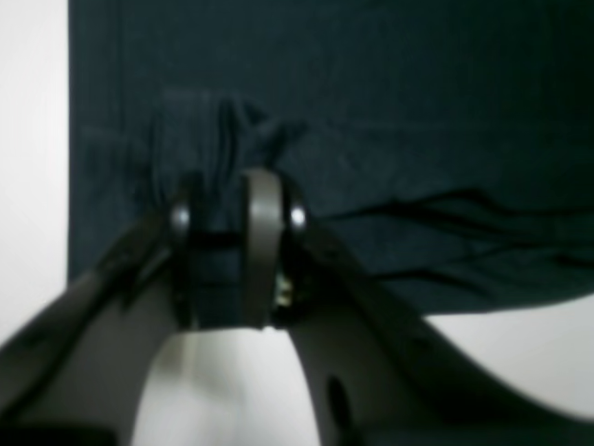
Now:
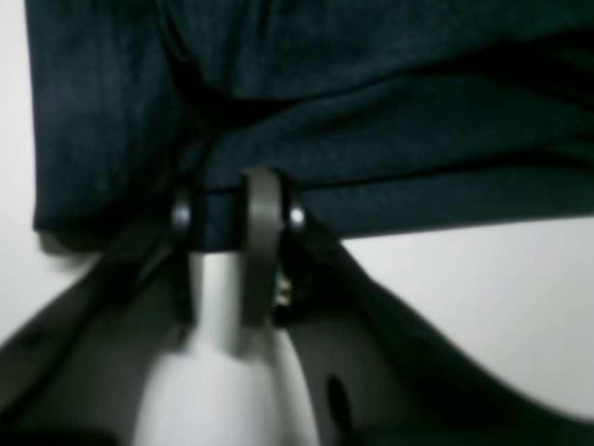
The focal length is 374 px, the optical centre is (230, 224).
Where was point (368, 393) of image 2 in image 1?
on the gripper
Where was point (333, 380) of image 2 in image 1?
on the gripper
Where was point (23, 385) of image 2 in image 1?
on the gripper
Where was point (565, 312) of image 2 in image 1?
out of view
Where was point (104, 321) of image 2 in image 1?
on the gripper
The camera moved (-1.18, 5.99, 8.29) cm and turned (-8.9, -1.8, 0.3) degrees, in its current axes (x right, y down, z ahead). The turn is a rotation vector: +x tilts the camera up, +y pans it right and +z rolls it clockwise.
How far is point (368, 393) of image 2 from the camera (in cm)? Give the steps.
Match in image 1: it moves with the camera, so can't triangulate
Depth ≈ 6.5 cm
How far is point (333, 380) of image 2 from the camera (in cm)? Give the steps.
Match in image 1: it moves with the camera, so can't triangulate
Depth ≈ 8.0 cm
